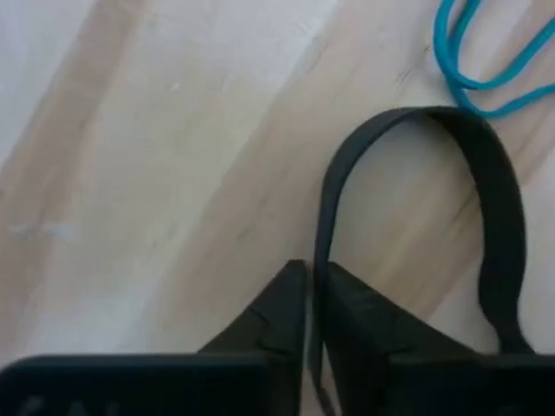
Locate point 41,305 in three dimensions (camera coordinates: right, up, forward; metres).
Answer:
(-0.061, -0.025, 0.096)

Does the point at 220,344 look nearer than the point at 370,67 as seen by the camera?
Yes

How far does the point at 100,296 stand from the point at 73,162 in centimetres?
3.5

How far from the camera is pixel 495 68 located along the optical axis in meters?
0.094

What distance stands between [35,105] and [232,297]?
66 millimetres

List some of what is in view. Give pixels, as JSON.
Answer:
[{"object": "black band", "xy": [483, 208]}]

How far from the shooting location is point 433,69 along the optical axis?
0.304 feet

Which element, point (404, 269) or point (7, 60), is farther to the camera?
point (404, 269)

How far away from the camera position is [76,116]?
8.6 centimetres

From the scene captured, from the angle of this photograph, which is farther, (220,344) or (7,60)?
(7,60)

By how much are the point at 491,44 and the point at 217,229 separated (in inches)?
3.26

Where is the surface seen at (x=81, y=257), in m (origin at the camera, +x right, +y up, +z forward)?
(-0.049, -0.012, 0.094)

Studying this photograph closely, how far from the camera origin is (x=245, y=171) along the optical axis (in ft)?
0.304

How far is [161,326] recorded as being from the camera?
0.329 feet

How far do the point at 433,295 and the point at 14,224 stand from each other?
11.3 cm

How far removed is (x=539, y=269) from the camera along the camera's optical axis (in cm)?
11.0

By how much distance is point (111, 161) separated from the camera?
3.51 inches

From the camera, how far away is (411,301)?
0.109 meters
